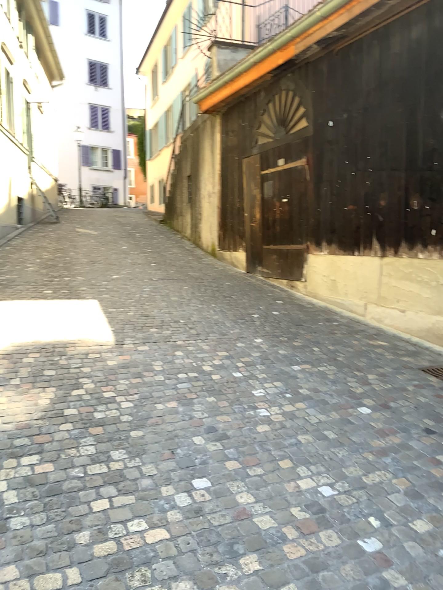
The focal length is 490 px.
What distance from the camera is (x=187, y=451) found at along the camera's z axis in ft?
9.63

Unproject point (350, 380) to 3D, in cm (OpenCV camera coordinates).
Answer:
(110, 74, 420)

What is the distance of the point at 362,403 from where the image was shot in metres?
3.76

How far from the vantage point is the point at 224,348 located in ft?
15.9

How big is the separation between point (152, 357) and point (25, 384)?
1.15 metres

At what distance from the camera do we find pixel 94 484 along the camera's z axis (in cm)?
258

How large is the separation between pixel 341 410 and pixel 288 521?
54.7 inches

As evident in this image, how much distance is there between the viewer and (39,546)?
6.98 feet

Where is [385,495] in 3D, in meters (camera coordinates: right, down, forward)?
(0.87, 1.08, 2.63)

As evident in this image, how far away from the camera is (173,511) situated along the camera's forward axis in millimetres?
2398

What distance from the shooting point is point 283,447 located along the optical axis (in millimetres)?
3062

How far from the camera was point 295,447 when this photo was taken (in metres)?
3.07

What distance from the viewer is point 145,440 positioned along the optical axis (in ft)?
9.96

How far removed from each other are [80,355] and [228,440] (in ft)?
6.10

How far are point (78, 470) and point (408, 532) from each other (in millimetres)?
1718

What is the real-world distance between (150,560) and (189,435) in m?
1.07

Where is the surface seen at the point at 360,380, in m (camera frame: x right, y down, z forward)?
(1.18, 0.75, 4.21)
